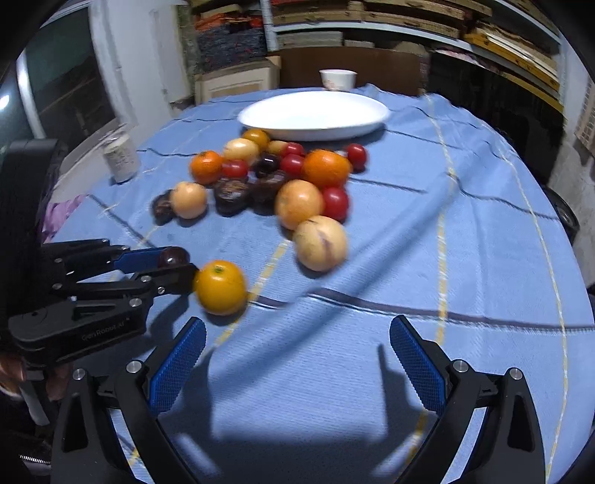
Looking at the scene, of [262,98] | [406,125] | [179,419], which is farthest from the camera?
[262,98]

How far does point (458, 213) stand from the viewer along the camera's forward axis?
0.642 feet

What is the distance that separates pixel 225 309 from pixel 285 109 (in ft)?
1.393

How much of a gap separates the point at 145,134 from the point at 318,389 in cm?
161.5

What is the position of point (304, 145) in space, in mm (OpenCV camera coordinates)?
(7, -152, 299)

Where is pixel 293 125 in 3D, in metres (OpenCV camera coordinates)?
(-0.009, -0.217, 0.346)

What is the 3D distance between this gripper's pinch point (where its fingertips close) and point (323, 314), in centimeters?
1.7

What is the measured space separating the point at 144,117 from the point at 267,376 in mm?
1607

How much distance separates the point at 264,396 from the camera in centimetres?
11.9

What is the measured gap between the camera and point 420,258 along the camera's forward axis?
6.69 inches

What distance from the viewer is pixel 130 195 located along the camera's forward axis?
287 mm

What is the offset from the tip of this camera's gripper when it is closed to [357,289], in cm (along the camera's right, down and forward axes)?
(3.9, -1.2, 2.1)

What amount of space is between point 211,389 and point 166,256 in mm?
103

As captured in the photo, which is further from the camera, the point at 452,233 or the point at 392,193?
the point at 392,193

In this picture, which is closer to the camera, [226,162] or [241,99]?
[226,162]

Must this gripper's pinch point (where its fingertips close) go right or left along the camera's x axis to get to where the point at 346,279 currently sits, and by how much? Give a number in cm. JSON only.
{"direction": "right", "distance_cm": 3.0}

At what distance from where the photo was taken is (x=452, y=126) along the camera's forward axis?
1.142 ft

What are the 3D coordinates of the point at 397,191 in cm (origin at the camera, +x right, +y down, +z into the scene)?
(10.7, -6.8, 22.5)

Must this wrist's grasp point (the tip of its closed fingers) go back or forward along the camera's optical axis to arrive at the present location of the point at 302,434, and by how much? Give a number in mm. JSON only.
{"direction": "back", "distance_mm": 27}

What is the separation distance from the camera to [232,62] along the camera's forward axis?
1116mm

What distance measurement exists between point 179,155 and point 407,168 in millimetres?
373

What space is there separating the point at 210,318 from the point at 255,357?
0.053 metres

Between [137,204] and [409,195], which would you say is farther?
[137,204]

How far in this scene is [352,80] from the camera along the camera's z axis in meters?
0.391

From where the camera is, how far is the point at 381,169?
0.254 meters

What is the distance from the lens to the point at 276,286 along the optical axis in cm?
17.0

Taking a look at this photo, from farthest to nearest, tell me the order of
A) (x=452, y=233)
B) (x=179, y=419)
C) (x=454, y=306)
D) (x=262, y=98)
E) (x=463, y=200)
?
1. (x=262, y=98)
2. (x=463, y=200)
3. (x=452, y=233)
4. (x=454, y=306)
5. (x=179, y=419)
